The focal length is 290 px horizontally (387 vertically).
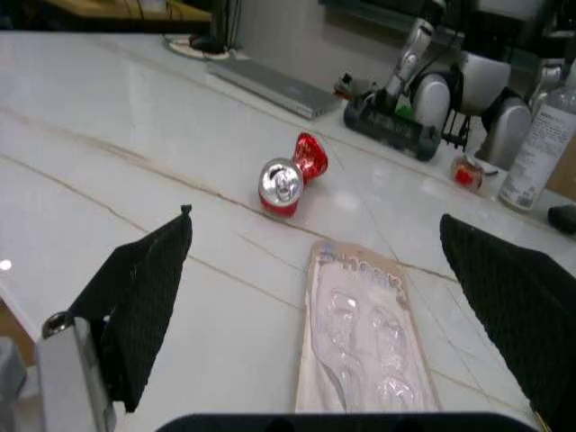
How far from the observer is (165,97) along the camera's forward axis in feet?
1.810

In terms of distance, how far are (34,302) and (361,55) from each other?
8.011 feet

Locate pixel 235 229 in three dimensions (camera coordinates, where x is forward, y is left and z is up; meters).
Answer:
(0.320, 0.056, -0.009)

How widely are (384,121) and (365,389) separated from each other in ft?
1.665

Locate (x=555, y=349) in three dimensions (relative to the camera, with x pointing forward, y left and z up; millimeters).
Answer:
(73, -68, -25)

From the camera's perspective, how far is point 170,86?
1.970ft

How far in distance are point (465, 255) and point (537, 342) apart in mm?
30

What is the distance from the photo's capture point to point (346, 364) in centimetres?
23.2

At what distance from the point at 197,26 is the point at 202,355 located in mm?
1726

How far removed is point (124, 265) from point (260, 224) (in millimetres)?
253

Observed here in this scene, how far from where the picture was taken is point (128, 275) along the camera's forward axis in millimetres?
81

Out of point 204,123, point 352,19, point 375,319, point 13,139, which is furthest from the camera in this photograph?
point 352,19

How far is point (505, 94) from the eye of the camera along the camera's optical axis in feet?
2.644

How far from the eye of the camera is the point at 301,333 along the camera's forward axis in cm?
24.5

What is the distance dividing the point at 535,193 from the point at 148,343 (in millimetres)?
629

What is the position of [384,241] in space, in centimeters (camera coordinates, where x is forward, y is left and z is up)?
(36.5, -12.4, -2.2)

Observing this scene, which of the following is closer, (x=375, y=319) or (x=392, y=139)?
(x=375, y=319)

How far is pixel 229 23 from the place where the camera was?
2.685m

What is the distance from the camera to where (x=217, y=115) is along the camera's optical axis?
0.542 metres

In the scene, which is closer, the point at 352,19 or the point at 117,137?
the point at 117,137

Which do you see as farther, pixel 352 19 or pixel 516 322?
pixel 352 19

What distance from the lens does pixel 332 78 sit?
2455 mm

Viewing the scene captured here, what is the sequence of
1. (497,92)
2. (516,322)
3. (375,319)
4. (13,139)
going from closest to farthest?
(516,322) < (375,319) < (13,139) < (497,92)
